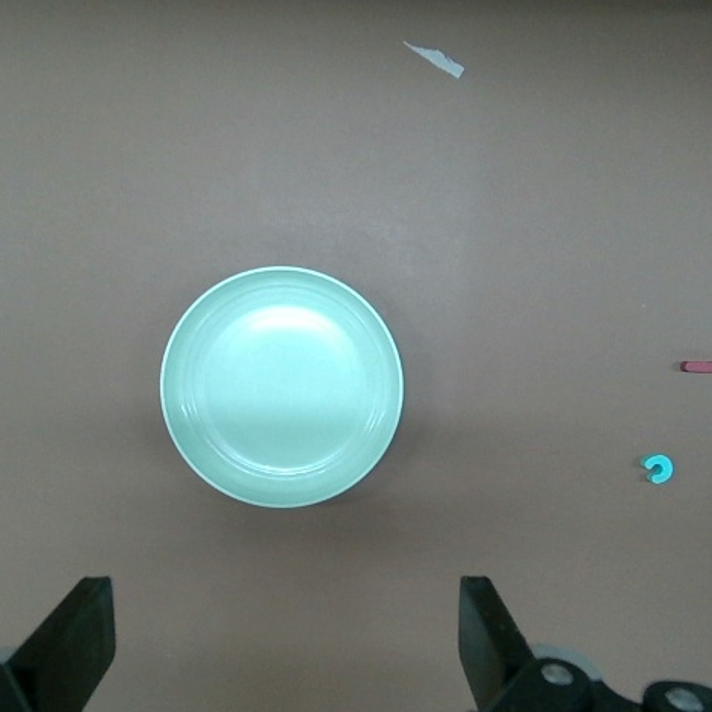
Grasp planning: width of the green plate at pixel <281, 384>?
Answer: 19.5 cm
